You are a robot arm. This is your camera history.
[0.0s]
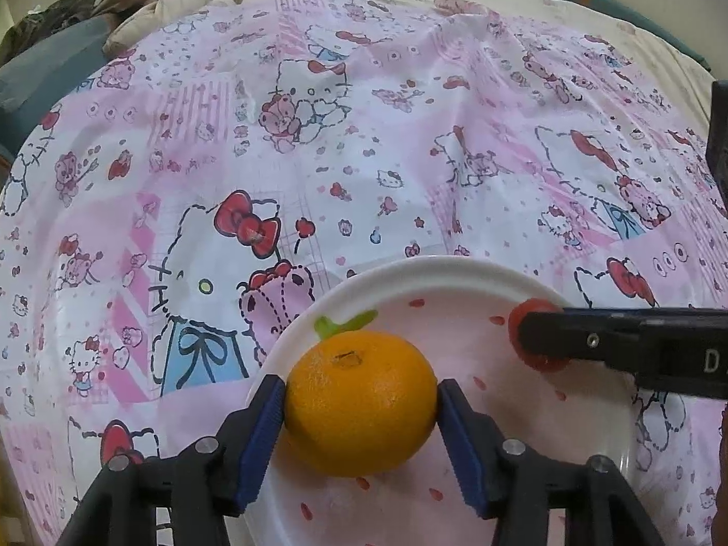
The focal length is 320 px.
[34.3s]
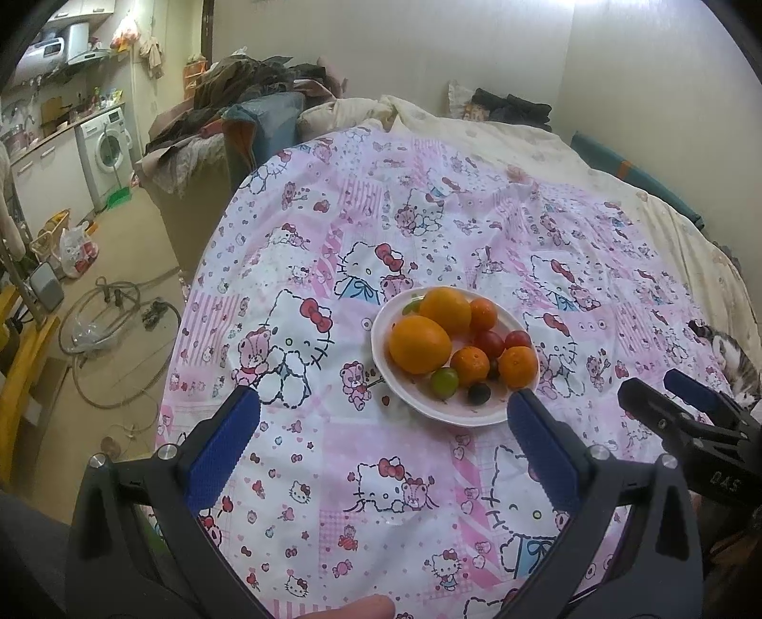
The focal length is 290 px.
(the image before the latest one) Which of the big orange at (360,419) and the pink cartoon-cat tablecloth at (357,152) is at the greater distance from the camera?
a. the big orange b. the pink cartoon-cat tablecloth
b

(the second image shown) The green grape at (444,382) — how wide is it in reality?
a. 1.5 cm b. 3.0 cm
b

